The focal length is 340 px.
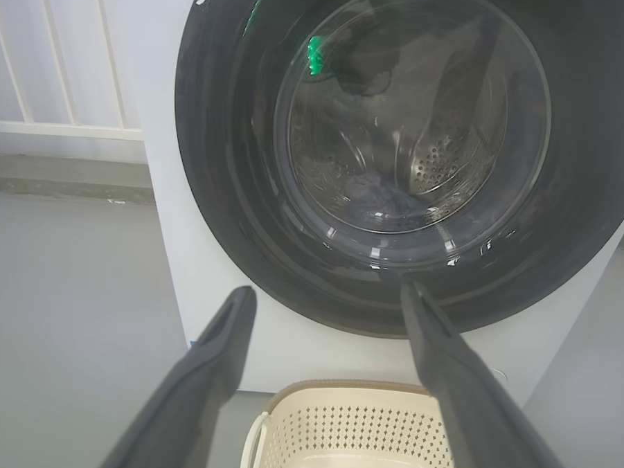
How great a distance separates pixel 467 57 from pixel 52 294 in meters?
1.00

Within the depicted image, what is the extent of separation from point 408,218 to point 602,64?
23.5 centimetres

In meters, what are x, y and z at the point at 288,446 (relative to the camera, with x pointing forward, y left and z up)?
(0.496, 0.035, -0.326)

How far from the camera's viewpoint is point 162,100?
0.38m

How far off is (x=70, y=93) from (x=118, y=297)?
2.675 feet

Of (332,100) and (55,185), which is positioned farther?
(55,185)

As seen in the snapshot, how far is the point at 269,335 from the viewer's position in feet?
1.72

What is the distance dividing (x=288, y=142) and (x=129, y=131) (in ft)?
3.57

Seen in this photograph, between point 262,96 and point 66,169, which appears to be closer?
point 262,96

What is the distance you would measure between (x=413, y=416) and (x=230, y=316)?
50.3 cm

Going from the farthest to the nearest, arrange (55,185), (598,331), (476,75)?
(55,185) > (598,331) > (476,75)

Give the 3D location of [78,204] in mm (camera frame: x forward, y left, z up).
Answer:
(1308, 854, 106)

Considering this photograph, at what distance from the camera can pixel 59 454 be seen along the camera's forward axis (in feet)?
1.68

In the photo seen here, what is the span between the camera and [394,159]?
0.39 m

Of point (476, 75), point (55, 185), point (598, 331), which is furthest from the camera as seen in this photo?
point (55, 185)

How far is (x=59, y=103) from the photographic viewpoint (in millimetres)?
1251

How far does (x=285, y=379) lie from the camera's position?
22.48 inches

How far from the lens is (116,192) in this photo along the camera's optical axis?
127.3cm

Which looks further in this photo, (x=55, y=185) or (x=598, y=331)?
(x=55, y=185)

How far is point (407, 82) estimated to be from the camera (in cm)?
34.6

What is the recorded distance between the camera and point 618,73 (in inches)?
11.18

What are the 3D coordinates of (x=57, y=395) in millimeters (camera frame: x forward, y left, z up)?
(607, 453, -289)

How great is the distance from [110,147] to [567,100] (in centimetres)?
148.4
